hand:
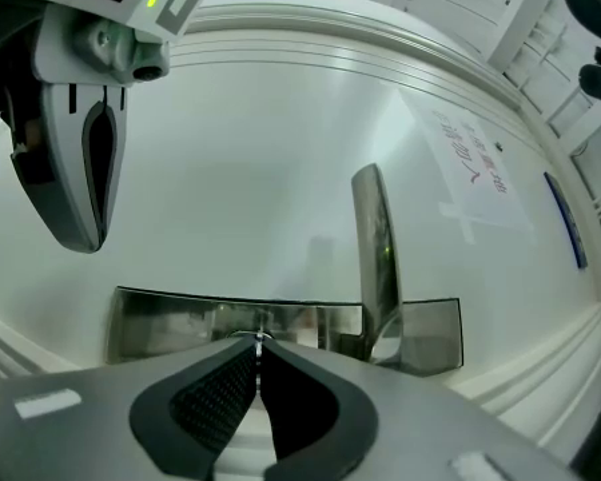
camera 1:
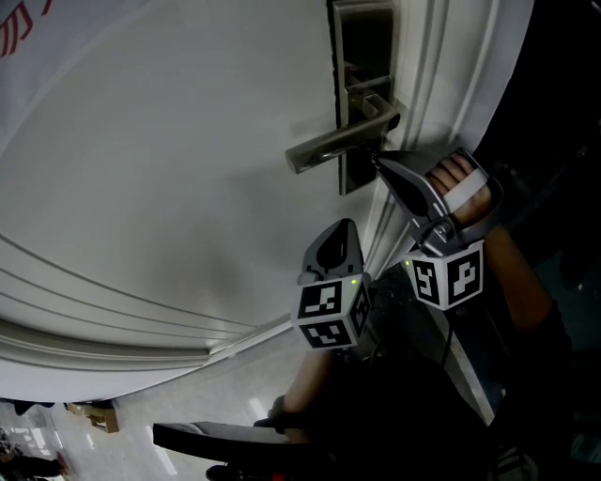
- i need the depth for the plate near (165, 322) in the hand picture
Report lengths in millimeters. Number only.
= 128
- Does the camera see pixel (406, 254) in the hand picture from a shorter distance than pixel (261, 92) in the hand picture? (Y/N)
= Y
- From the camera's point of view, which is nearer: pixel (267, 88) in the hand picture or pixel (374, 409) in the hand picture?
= pixel (374, 409) in the hand picture
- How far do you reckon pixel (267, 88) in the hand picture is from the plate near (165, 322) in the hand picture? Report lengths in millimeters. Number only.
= 348
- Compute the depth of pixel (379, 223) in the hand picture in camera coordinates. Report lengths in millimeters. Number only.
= 122
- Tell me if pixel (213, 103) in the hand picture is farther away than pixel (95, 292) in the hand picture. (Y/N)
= Y
